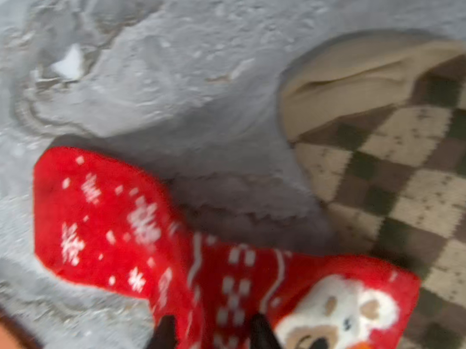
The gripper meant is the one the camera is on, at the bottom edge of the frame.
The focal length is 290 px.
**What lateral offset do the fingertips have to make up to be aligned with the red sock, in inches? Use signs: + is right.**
-2

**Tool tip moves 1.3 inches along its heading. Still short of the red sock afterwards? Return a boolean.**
True

